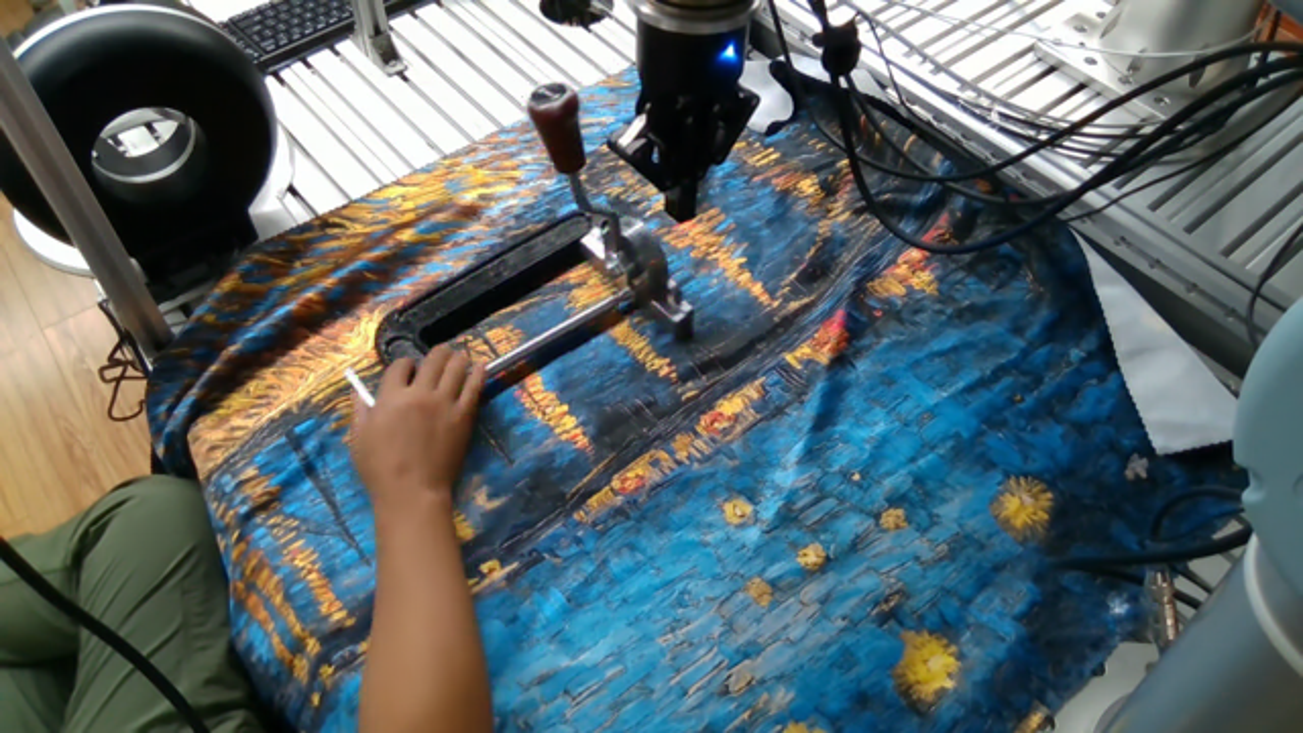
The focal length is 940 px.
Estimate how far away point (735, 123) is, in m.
0.703
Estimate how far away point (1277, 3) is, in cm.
36.6
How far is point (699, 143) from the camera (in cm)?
69.2
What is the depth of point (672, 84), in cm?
62.6
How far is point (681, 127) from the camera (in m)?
0.662
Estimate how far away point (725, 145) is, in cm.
71.0
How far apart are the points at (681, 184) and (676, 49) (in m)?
0.119
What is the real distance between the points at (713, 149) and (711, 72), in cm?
9.8
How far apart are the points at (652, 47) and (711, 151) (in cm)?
11.5
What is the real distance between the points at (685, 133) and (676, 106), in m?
0.021
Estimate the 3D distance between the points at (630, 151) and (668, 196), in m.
0.079
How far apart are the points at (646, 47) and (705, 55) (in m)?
0.041
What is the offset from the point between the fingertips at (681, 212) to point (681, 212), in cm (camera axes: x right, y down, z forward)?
0.0, 0.2, -1.3
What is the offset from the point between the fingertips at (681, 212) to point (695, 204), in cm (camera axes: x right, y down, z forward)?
1.1, -0.4, -1.3
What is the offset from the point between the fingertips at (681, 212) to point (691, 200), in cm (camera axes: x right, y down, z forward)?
0.7, -0.6, -1.9
